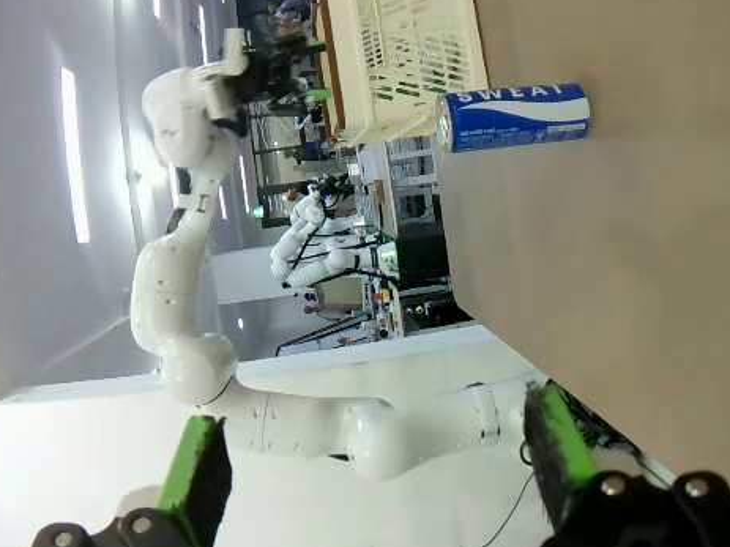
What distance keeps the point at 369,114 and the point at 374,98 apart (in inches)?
0.85

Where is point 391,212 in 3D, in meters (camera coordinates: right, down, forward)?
(0.153, -0.352, 3.216)

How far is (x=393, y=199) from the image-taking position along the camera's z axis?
3.221m

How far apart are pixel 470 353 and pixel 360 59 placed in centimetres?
134.4

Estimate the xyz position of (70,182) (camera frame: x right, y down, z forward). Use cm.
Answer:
(-172.2, -51.8, 295.5)

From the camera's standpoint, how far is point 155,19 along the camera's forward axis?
462.8 centimetres

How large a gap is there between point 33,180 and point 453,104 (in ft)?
9.055

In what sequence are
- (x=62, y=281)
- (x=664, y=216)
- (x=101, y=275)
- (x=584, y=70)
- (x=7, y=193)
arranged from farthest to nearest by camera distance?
(x=101, y=275), (x=62, y=281), (x=7, y=193), (x=584, y=70), (x=664, y=216)

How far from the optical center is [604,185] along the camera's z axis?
0.461 metres

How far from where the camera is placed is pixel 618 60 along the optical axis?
0.393 m

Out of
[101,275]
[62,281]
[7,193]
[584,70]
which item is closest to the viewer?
[584,70]

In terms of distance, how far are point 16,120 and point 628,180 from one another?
2844 mm

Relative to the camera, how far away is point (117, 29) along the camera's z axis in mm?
3786

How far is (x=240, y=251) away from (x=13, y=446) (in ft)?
13.287

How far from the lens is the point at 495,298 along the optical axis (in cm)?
84.7

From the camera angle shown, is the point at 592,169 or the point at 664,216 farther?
the point at 592,169

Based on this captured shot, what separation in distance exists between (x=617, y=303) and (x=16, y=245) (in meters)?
2.643

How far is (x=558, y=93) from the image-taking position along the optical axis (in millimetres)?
454

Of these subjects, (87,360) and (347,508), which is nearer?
(347,508)

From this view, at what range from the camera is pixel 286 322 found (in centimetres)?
540.6

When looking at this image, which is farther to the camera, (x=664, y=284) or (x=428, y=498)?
(x=428, y=498)

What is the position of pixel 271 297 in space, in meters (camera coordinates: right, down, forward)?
(-0.873, 0.224, 5.244)

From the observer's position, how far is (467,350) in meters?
1.856
